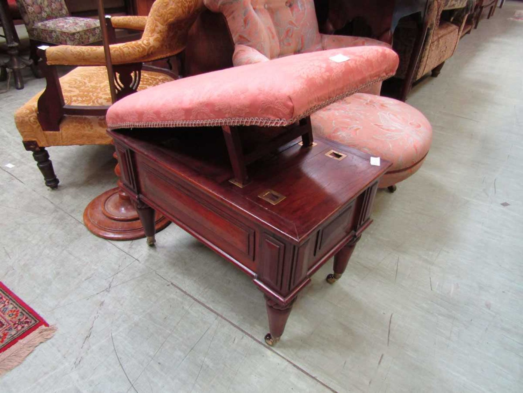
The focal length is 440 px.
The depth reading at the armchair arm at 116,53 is 1.249m.
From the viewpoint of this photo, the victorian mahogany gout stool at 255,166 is 0.982m away.
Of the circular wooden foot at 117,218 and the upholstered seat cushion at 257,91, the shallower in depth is the upholstered seat cushion.
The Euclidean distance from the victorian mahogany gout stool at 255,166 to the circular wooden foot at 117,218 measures 0.613m.
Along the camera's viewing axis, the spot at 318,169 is 0.985m out.
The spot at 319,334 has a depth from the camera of 1.099m.
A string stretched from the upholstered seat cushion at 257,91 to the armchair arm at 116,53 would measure 0.660m.
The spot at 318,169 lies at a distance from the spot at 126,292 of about 0.618m.
